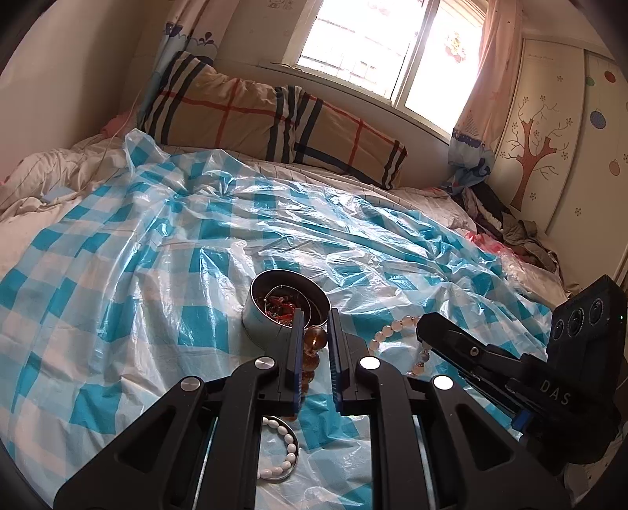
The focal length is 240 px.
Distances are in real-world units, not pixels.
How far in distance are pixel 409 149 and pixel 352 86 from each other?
467 mm

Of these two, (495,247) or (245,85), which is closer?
(245,85)

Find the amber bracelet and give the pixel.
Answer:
(314,341)

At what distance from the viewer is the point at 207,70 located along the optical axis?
0.679 m

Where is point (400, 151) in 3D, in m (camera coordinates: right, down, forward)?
(0.445, -0.526, 1.084)

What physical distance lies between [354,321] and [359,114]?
3.532ft

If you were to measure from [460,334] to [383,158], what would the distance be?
1.107m

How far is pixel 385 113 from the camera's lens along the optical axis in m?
1.061

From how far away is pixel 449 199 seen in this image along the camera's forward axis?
1181mm

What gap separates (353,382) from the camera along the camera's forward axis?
72 millimetres

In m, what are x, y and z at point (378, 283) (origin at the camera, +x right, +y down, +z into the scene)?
(0.109, 0.046, 0.388)

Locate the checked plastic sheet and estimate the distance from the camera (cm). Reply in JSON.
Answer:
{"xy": [165, 274], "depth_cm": 26.9}

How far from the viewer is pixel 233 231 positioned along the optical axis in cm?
40.8

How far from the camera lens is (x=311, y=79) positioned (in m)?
0.909

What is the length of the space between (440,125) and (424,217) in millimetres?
939

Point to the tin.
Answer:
(288, 309)

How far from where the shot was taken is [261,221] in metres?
0.492

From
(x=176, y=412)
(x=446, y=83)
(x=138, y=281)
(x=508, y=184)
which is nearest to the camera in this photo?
(x=176, y=412)

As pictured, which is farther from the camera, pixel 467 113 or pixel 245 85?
pixel 467 113

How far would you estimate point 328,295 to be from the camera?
1.155 ft
